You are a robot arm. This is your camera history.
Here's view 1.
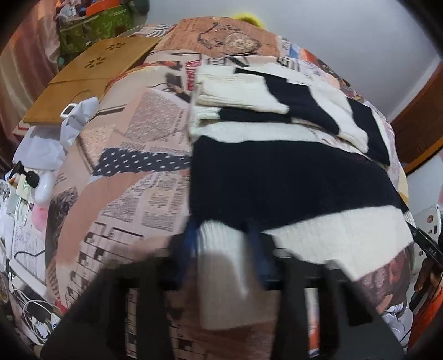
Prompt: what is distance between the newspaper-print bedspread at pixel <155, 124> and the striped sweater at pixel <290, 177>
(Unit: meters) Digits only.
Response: 0.17

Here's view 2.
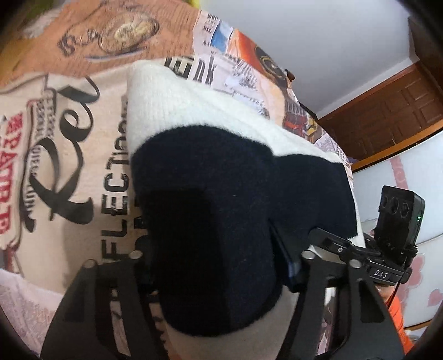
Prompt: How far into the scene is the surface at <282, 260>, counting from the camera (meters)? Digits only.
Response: 0.08

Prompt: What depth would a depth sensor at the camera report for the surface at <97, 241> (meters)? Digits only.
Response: 0.10

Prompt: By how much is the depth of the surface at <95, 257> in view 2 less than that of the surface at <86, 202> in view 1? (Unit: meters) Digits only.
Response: 0.05

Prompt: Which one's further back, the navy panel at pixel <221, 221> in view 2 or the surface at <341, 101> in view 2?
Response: surface at <341, 101> in view 2

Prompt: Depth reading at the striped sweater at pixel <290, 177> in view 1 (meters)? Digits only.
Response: 0.14

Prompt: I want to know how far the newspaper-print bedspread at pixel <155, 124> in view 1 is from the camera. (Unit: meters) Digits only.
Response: 0.20

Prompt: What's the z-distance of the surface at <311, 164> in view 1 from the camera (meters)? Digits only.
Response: 0.15

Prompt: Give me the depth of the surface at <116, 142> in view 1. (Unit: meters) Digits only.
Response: 0.18

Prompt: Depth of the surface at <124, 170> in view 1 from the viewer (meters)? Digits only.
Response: 0.17

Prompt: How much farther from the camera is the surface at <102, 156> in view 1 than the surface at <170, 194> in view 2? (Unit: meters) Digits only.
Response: 0.09

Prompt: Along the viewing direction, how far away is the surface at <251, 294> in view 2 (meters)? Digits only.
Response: 0.08

